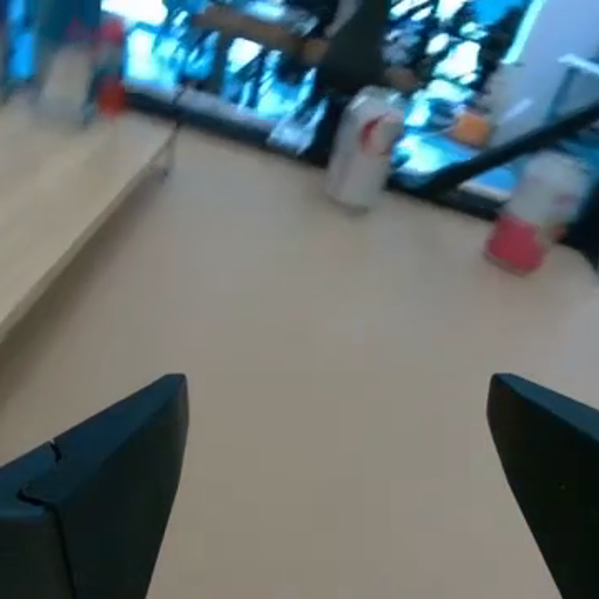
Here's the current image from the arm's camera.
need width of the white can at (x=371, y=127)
61 mm
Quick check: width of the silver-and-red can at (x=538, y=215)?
62 mm
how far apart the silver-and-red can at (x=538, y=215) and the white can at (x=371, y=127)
196 mm
